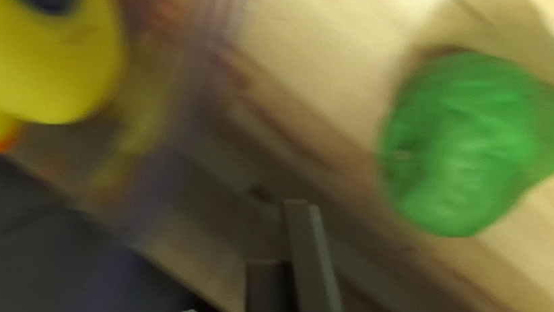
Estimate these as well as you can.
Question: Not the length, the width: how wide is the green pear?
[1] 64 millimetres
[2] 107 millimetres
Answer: [1]

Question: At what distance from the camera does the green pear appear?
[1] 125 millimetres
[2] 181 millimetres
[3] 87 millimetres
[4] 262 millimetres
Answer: [4]

